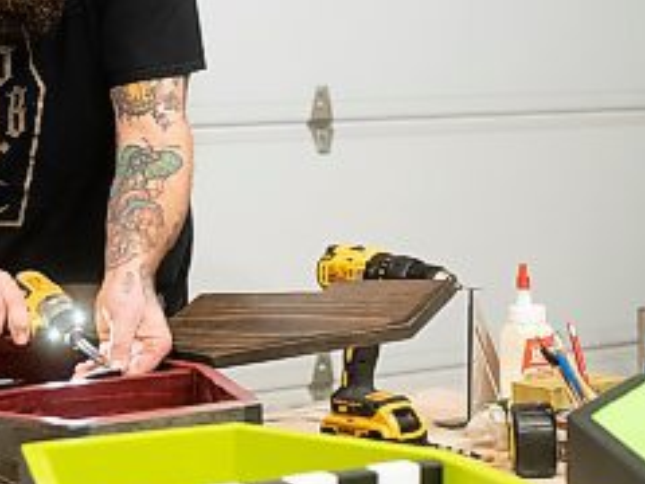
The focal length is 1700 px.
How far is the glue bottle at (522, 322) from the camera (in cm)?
221.3
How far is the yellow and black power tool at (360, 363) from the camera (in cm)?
201.8
